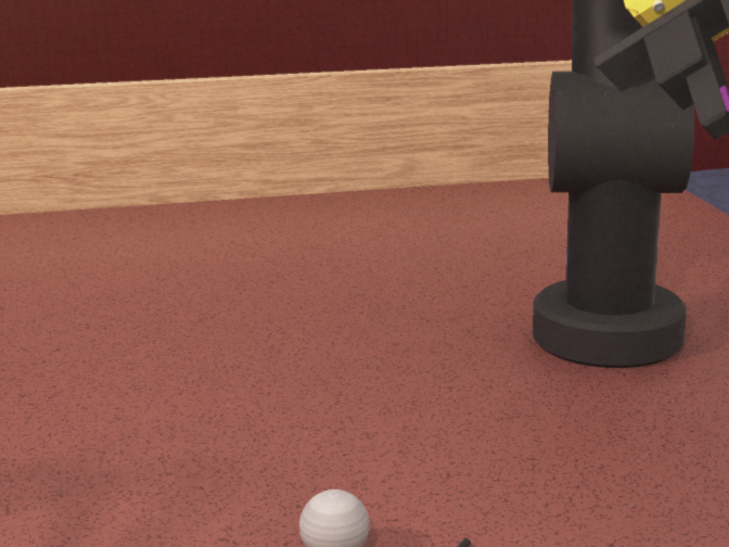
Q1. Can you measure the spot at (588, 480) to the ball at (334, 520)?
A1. 18.7 cm

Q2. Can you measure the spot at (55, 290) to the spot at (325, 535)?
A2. 54.5 cm

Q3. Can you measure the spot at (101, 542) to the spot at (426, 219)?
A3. 68.1 cm

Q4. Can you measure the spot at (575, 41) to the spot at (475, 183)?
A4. 54.2 cm

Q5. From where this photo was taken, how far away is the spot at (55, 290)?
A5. 113.0 cm

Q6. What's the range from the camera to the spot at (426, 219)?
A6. 132.2 cm

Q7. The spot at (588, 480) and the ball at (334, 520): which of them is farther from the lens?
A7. The spot at (588, 480)

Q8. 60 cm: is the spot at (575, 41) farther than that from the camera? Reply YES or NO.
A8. YES

